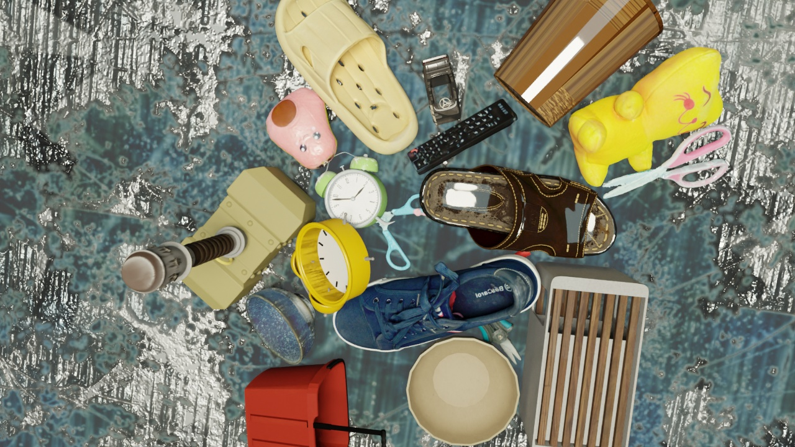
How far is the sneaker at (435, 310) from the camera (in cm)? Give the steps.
Opposite edges: (335, 330), (538, 272)
True size across the view ~ 27.3 cm
Apparent size = sqrt((538 - 335)**2 + (330 - 272)**2) = 211 px
Focal length ~ 570 px
Depth = focal length * true size / apparent size = 570 * 27.3 / 211 = 73.7 cm
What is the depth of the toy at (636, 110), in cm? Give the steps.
Opposite edges: (575, 157), (720, 75)
True size across the view ~ 21.2 cm
Apparent size = sqrt((720 - 575)**2 + (157 - 75)**2) = 167 px
Depth = focal length * true size / apparent size = 570 * 21.2 / 167 = 72.4 cm
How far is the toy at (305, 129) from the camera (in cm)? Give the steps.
Opposite edges: (279, 101), (331, 158)
True size across the view ~ 10.5 cm
Apparent size = sqrt((331 - 279)**2 + (158 - 101)**2) = 77 px
Depth = focal length * true size / apparent size = 570 * 10.5 / 77 = 77.7 cm
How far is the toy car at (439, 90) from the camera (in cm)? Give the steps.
Opposite edges: (434, 57), (448, 122)
True size across the view ~ 8.8 cm
Apparent size = sqrt((448 - 434)**2 + (122 - 57)**2) = 66 px
Depth = focal length * true size / apparent size = 570 * 8.8 / 66 = 76.0 cm
